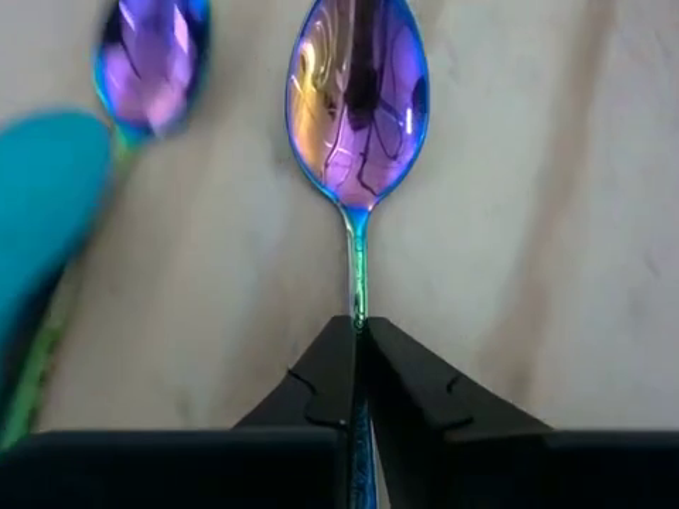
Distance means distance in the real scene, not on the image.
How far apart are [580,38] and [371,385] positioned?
103mm

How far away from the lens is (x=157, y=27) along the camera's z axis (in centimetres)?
10.2

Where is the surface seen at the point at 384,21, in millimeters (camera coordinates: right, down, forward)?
(10, -54, 106)

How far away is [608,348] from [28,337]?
133 millimetres

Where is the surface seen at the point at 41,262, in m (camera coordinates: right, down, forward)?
(-0.064, 0.002, 0.094)

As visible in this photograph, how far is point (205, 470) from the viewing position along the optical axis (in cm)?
3.3

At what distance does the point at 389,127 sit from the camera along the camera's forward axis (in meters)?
0.105

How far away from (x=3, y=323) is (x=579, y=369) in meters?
0.130

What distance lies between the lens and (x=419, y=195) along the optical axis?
10.8 cm

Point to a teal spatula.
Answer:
(0, 269)

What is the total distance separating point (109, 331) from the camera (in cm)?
9.5

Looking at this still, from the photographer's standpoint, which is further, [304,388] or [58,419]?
[58,419]

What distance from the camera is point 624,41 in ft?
0.397

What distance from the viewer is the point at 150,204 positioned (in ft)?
0.328

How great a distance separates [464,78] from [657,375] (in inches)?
3.37

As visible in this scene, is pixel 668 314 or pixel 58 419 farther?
pixel 668 314

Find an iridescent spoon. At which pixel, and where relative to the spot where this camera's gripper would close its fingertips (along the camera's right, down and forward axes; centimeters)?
(355, 105), offset (0.0, -5.4, -0.4)

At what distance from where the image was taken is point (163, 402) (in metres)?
0.095

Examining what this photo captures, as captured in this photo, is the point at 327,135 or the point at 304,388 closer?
the point at 304,388
